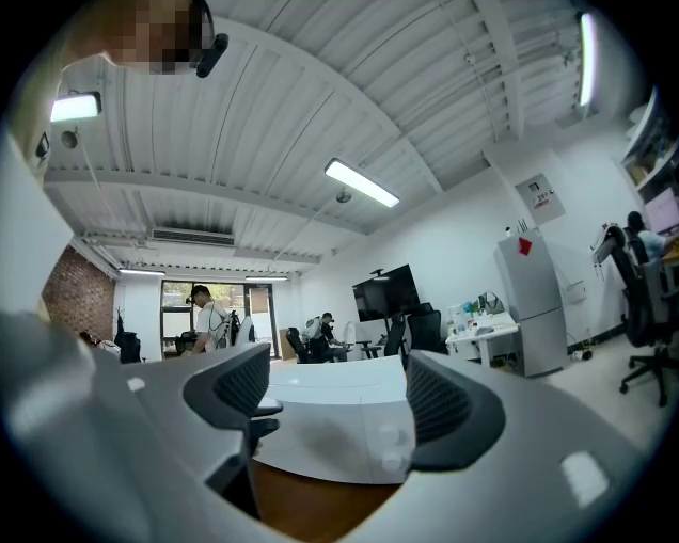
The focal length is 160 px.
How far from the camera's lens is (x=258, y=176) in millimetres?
1813

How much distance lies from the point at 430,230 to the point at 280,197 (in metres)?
2.65

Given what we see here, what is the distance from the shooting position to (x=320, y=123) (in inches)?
52.12

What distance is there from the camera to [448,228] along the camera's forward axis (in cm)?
242.7

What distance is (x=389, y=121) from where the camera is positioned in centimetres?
130.3

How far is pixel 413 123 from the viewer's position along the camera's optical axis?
4.490 ft

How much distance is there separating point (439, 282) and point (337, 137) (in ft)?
8.59

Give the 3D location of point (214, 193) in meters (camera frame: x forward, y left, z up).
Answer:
(1.676, 1.675, 1.014)

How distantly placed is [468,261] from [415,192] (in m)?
1.50

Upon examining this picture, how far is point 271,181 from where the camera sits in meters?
1.95

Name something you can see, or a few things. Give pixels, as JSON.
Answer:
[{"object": "microwave", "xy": [340, 425]}]

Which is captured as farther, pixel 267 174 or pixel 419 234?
pixel 419 234

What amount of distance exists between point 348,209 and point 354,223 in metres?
0.52

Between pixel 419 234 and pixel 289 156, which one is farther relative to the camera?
pixel 419 234

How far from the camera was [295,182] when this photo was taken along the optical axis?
2.07 m

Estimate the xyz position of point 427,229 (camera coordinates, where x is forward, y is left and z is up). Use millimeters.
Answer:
(2688, -1619, 747)

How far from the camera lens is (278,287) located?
4.64m

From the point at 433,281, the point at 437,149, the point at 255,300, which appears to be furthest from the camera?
the point at 255,300
